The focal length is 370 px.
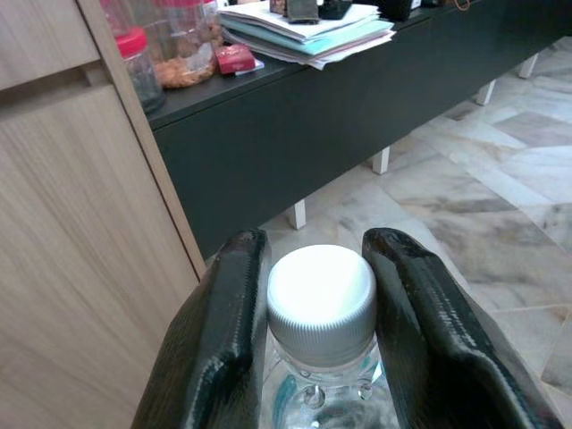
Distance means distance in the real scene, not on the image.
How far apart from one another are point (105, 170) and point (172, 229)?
0.381 feet

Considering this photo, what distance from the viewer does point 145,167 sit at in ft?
1.25

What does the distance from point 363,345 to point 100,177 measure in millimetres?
345

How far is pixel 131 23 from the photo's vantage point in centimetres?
57.2

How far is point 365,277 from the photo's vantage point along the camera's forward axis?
0.283 ft

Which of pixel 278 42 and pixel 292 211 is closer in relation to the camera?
pixel 278 42

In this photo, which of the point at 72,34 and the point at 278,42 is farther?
the point at 278,42

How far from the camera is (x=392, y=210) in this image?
1106 millimetres

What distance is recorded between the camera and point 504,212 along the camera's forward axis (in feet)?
3.52

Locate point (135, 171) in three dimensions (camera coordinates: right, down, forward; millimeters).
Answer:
(-160, -45, 377)

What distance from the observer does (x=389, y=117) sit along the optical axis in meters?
0.93

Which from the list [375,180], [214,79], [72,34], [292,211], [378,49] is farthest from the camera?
[375,180]

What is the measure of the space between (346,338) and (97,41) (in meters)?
0.32

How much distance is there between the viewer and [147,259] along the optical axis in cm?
44.4

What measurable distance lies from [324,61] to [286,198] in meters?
0.32

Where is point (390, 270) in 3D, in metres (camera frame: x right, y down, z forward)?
(0.022, 0.012, 0.078)

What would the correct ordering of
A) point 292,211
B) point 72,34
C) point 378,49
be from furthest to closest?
point 292,211 → point 378,49 → point 72,34

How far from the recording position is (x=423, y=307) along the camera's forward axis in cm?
6.3

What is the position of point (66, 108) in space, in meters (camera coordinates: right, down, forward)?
(-0.189, -0.090, 0.306)

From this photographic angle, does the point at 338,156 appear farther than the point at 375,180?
No

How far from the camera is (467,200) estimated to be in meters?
1.12

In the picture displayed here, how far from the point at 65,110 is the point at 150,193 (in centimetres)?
12.2

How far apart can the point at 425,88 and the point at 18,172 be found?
0.94 m
